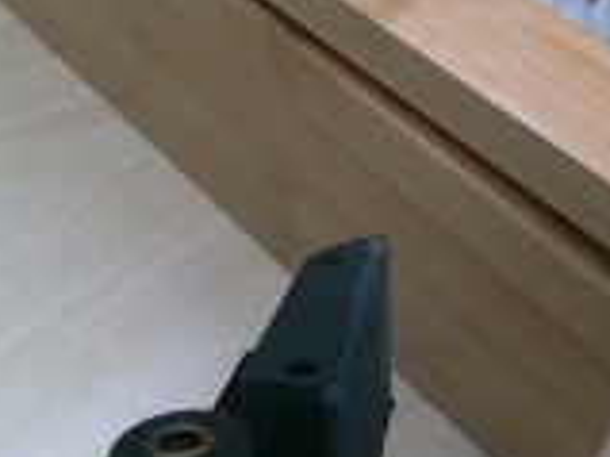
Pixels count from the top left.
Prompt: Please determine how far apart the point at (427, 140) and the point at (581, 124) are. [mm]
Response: 28 mm

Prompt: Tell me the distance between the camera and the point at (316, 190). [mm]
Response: 175 mm

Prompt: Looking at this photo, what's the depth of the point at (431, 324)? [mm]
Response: 166 mm

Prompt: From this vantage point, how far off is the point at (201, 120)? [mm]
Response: 205 mm

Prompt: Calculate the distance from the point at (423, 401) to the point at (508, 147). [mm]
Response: 85 mm

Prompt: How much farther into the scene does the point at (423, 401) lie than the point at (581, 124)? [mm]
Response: 73 mm

